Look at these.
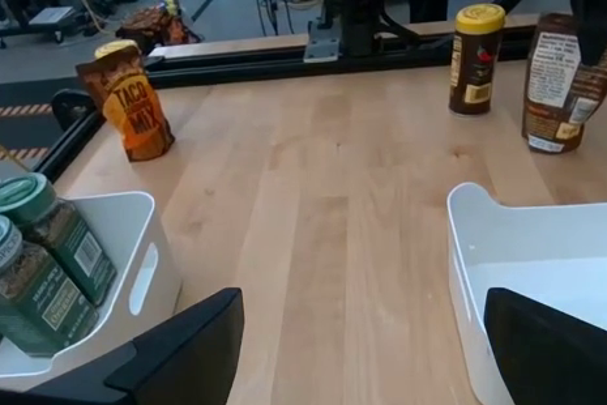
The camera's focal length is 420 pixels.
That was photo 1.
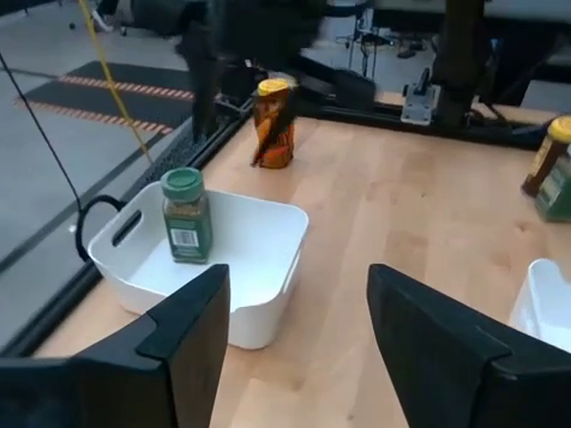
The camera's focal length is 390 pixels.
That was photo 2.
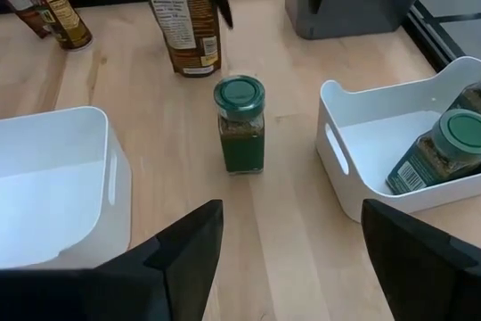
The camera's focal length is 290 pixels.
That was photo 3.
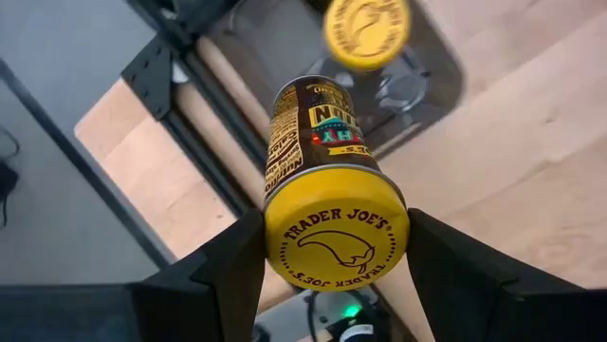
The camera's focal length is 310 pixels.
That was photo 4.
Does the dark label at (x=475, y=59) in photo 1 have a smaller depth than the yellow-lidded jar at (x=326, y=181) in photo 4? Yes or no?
No

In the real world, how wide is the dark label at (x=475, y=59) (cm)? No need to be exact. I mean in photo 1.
4 centimeters

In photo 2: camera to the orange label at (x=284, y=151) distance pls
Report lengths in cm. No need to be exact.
61 centimeters

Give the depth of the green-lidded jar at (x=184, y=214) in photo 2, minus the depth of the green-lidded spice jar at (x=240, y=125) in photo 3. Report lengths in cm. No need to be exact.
16 centimeters

